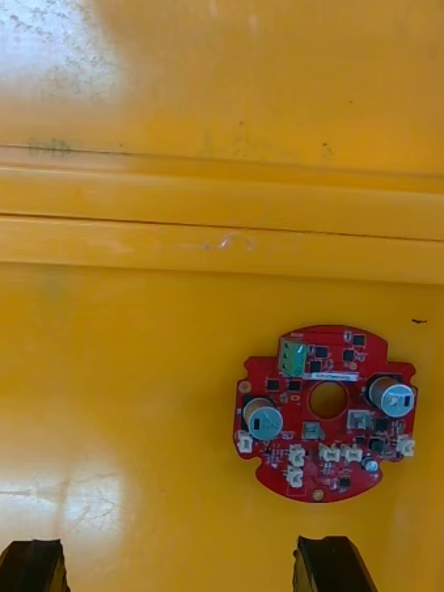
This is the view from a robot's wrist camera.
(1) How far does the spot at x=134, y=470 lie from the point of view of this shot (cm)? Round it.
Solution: Around 26 cm
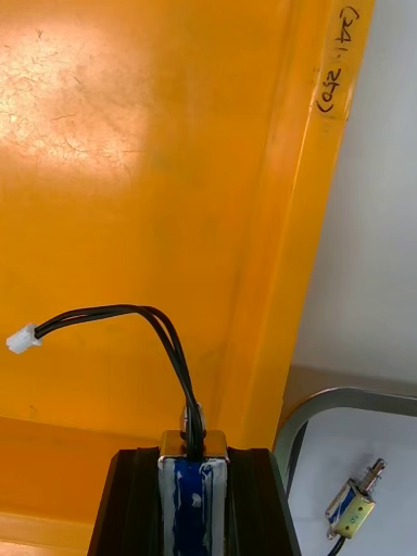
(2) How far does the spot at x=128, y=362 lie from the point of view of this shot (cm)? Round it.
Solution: Around 25 cm
